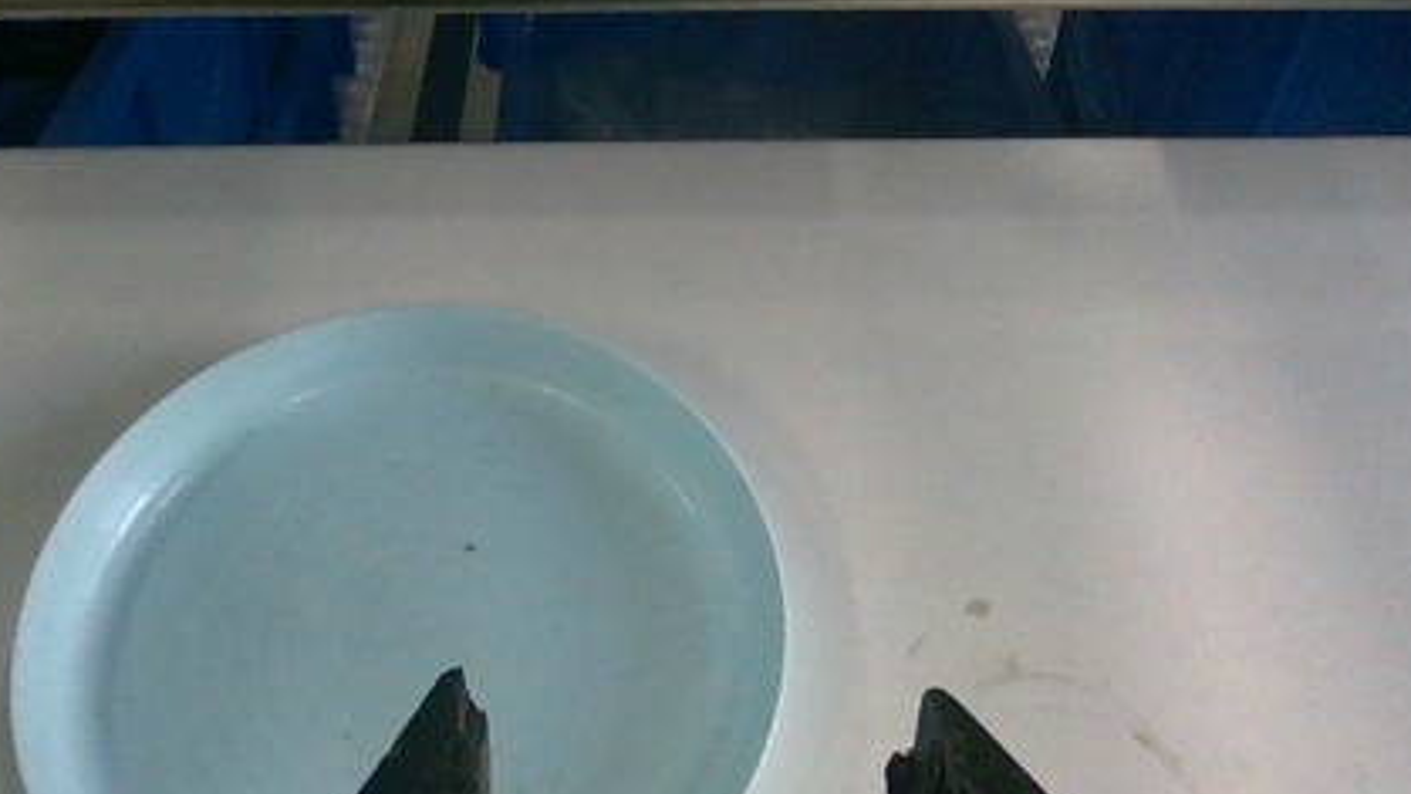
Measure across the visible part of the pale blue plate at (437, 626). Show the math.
Real span ≈ 18.4 cm
Endpoints: (11, 689), (782, 576)
Span in the image = sqrt((782 - 11)^2 + (689 - 576)^2) = 779 px
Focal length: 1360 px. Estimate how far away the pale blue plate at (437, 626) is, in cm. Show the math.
Depth = focal length * real span / span in the image = 1360 * 18.4 / 779 = 32.1 cm
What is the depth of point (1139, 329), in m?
0.403
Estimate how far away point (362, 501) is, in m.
0.362
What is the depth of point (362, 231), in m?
0.433
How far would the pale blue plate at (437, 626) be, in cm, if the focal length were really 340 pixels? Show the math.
Depth = focal length * real span / span in the image = 340 * 18.4 / 779 = 8.0 cm
